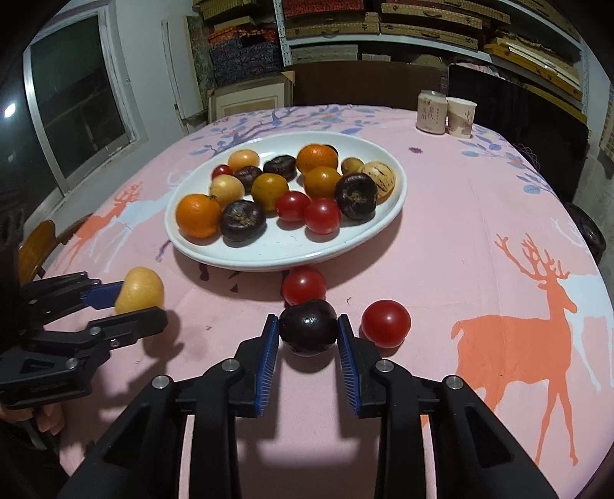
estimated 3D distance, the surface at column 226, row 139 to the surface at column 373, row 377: 53.3 centimetres.
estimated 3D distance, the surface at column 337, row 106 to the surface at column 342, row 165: 43.5 centimetres.
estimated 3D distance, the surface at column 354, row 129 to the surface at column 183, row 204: 36.3 centimetres.
